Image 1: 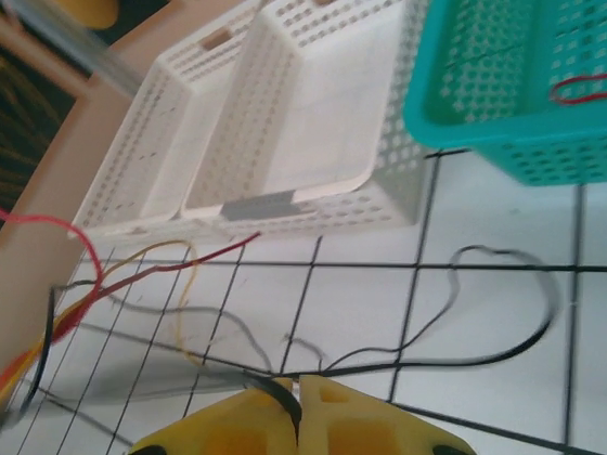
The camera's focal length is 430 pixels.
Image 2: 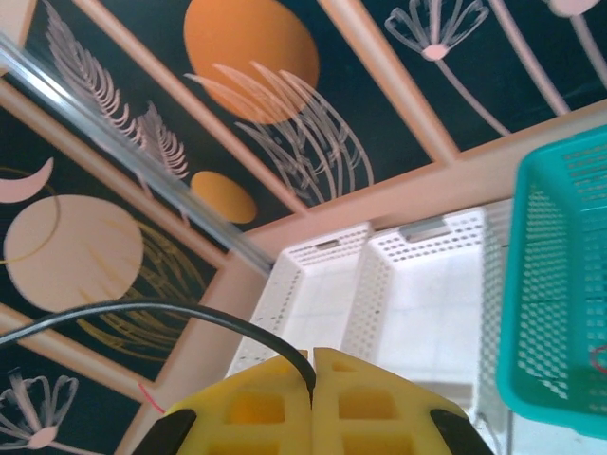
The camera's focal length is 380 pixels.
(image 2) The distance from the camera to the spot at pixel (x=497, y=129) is 540 millimetres.
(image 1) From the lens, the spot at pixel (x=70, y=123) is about 791 millimetres away.
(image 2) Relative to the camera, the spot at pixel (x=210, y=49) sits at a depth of 601 millimetres.
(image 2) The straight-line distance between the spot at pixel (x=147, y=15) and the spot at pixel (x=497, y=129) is 567 millimetres.
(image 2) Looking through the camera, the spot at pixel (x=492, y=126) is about 539 millimetres away.
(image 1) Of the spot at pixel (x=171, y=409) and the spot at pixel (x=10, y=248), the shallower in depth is the spot at pixel (x=171, y=409).
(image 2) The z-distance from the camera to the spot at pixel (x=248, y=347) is 742 millimetres.
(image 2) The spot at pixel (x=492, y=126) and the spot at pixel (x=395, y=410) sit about 569 millimetres from each other.
